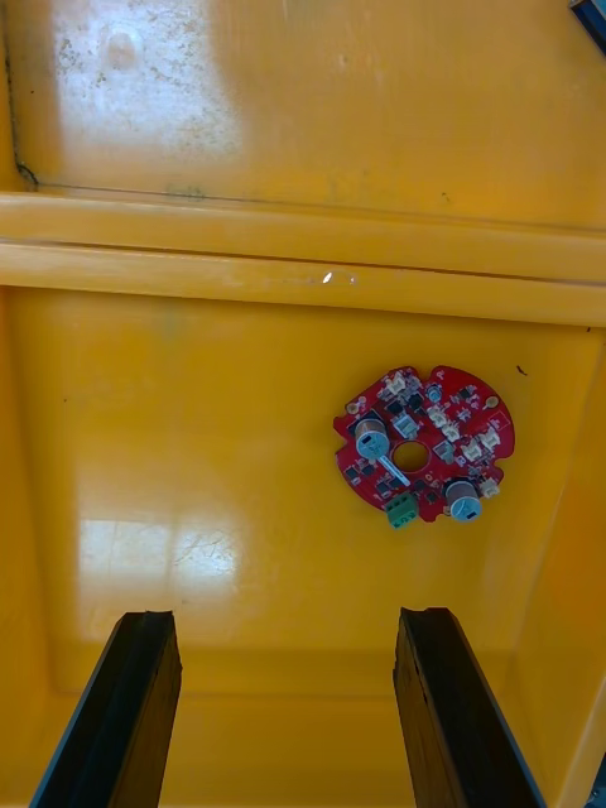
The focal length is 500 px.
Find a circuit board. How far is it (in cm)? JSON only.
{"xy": [460, 424], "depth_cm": 25.2}
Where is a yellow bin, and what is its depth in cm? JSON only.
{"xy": [192, 256], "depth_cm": 17.1}
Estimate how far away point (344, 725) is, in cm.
31.8
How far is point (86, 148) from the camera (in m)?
0.217
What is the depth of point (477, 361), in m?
0.255
